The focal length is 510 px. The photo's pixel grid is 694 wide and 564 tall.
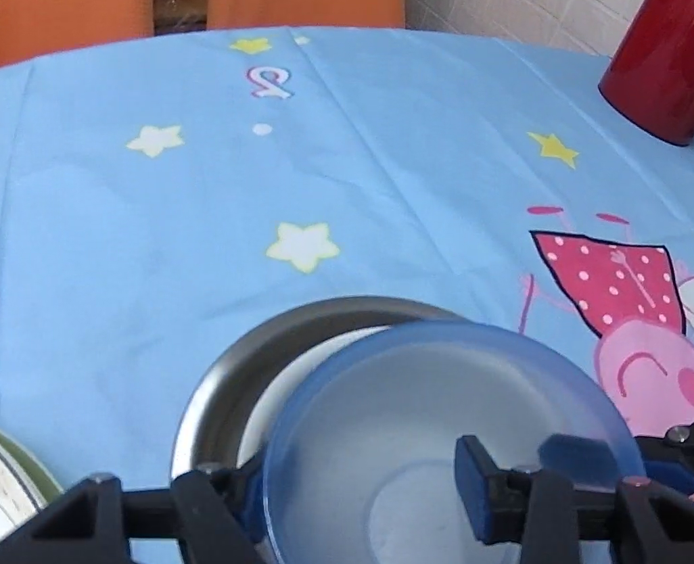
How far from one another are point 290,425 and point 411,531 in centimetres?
5.4

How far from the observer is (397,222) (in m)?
0.295

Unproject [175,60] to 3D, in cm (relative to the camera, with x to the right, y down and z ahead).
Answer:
(-14.9, -18.9, 38.4)

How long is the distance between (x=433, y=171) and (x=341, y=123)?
0.077 m

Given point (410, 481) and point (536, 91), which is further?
point (536, 91)

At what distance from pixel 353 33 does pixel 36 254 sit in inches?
14.83

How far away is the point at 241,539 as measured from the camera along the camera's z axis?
7.2cm

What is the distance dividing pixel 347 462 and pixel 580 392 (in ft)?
0.247

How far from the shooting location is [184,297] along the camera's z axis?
235 millimetres

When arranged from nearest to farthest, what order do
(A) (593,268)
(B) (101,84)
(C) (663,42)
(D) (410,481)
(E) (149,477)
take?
(D) (410,481) < (E) (149,477) < (A) (593,268) < (B) (101,84) < (C) (663,42)

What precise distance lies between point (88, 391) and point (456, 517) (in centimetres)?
15.8

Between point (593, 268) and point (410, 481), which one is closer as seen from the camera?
point (410, 481)

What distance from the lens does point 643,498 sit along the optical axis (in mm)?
75

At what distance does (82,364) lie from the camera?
20.2 cm

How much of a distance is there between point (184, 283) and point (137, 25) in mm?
662

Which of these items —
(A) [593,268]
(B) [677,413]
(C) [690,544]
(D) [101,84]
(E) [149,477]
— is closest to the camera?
(C) [690,544]

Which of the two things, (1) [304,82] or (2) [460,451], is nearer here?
(2) [460,451]

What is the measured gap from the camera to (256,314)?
23.6cm

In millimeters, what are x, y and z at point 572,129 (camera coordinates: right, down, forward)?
(209, -149, 429)

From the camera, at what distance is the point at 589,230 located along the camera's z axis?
32.9 centimetres

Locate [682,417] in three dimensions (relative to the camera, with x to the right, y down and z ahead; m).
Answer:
(0.192, 0.076, 0.236)

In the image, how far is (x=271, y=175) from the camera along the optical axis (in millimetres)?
304

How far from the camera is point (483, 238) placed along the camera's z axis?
0.299 m
